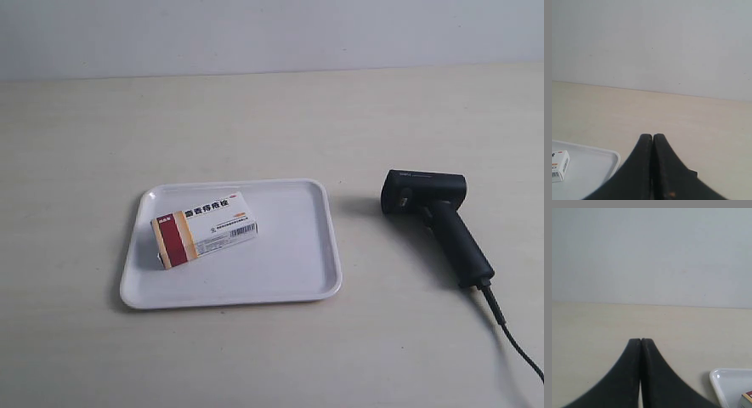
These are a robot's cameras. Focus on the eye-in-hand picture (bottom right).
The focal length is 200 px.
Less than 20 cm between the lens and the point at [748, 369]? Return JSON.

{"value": false}

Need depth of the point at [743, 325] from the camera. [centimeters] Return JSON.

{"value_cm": 62.3}

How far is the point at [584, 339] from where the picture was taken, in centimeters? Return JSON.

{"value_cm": 50.3}

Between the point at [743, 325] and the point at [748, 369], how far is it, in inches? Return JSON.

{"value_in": 8.5}

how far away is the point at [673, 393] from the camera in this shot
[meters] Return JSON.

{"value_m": 0.068}

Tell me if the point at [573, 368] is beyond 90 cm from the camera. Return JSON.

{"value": false}

